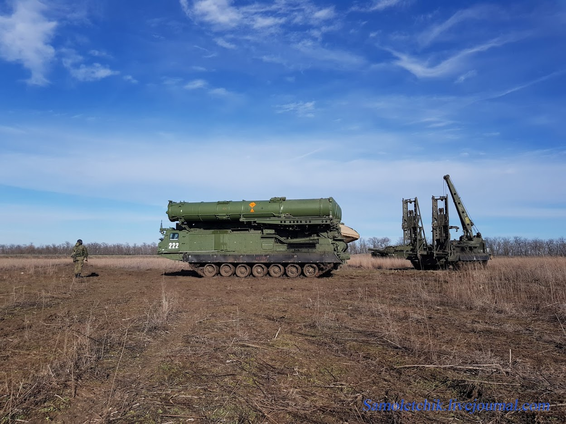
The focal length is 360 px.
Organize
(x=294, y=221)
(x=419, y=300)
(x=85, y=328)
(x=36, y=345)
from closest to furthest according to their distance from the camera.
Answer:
(x=36, y=345), (x=85, y=328), (x=419, y=300), (x=294, y=221)

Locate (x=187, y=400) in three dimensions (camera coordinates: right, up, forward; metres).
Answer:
(-0.89, -1.75, 3.37)

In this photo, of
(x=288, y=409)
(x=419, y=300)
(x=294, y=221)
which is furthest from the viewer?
(x=294, y=221)

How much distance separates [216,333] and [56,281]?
1258cm

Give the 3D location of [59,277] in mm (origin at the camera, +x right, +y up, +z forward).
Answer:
(-10736, -3151, 17438)

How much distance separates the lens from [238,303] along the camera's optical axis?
31.2ft

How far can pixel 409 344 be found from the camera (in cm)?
500

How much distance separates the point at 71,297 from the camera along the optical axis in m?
10.7

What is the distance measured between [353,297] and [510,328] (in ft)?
15.4

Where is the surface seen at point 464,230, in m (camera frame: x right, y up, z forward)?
(10.03, -1.03, 20.11)

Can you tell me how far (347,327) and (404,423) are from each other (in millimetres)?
3340

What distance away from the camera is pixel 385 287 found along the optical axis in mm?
12664

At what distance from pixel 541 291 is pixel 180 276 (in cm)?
1546

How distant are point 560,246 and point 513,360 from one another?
5651cm

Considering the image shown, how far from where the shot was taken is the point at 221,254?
18219mm

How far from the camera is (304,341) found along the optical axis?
536 centimetres

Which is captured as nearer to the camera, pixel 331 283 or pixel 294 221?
pixel 331 283

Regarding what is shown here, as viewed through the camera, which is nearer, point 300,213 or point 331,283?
point 331,283

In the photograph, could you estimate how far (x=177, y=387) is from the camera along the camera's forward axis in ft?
12.0

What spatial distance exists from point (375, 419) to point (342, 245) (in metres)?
15.0

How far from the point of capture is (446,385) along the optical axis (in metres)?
3.63

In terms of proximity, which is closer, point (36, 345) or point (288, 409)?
point (288, 409)

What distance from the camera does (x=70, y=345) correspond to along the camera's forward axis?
5031 mm
